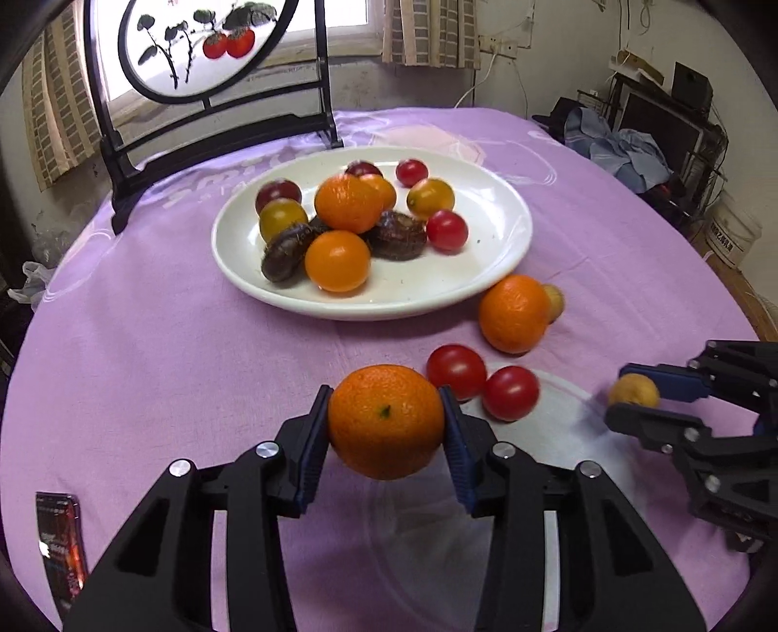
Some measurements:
width across the orange at (384,413): 4.0 cm
camera-to-white plate at (425,284) distance: 19.1 cm
the orange at (384,413) z distance from camera: 9.4 cm
